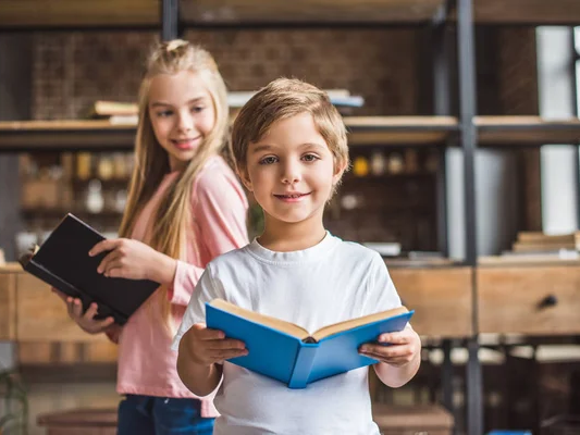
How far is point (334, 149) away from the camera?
109 centimetres

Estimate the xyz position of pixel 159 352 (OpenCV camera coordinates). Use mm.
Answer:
(-245, 254, 1392)

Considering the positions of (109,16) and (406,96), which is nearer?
(109,16)

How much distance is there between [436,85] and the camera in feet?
9.29

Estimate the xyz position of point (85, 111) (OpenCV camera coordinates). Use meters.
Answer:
(-2.02, -1.05, 7.32)

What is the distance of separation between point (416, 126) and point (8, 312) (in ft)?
4.54

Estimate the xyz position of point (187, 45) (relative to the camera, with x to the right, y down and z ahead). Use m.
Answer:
(-0.21, -0.36, 1.53)

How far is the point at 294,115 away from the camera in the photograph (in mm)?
1057

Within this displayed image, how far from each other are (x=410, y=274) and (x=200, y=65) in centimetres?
107

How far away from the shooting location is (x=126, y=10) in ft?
8.24

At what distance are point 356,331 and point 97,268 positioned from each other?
71cm

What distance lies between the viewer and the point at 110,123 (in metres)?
2.32

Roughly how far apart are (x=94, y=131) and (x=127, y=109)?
0.13m

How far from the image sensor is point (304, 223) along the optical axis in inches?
43.0

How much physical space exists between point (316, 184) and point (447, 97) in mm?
1905

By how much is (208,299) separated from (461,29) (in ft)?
5.28

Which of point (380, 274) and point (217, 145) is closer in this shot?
point (380, 274)

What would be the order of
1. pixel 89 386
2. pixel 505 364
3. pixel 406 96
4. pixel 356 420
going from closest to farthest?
pixel 356 420
pixel 505 364
pixel 89 386
pixel 406 96

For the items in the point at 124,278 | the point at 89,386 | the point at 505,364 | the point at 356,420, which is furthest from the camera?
the point at 89,386

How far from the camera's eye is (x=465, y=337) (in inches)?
90.7

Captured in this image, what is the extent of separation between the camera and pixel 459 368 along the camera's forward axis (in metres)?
5.24

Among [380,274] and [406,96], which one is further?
[406,96]

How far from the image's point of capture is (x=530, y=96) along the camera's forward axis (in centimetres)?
667
